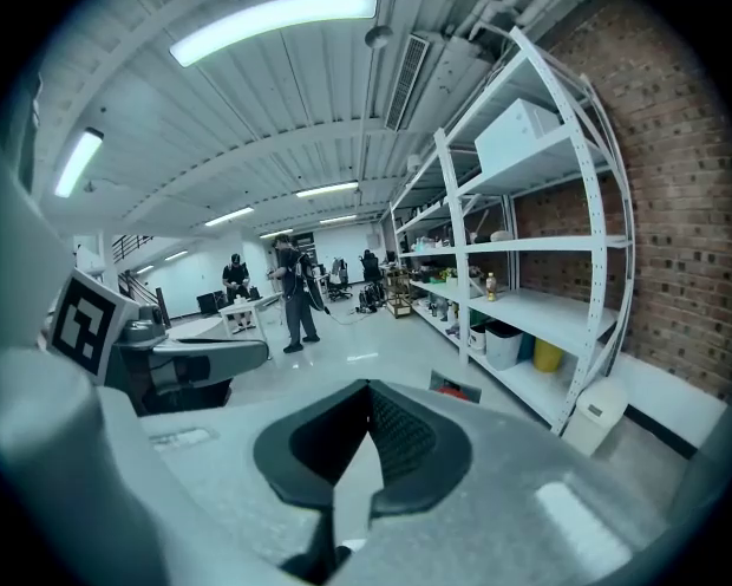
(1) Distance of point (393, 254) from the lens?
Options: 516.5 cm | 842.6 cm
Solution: 516.5 cm
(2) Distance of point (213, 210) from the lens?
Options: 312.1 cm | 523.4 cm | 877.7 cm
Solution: 312.1 cm
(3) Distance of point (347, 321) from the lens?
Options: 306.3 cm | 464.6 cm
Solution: 306.3 cm
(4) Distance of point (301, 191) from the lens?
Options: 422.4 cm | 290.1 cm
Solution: 290.1 cm
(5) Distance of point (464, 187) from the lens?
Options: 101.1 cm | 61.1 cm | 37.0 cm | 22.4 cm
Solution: 101.1 cm
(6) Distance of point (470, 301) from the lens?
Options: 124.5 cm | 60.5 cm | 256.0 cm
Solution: 124.5 cm
